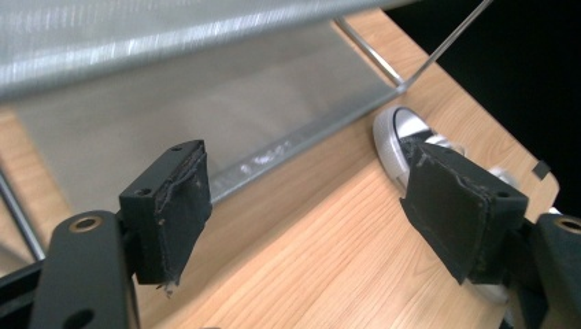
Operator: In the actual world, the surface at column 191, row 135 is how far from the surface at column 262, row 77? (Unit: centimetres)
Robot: My estimate is 12.6 centimetres.
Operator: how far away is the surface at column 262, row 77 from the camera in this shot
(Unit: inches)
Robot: 14.7 inches from the camera.
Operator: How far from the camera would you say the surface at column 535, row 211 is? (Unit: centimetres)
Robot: Approximately 43.4 centimetres.
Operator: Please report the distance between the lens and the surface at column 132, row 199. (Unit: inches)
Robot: The surface at column 132, row 199 sits about 2.7 inches away.
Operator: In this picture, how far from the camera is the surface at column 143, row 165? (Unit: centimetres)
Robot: Close to 26.9 centimetres.
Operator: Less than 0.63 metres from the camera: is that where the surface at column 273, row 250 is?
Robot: Yes.
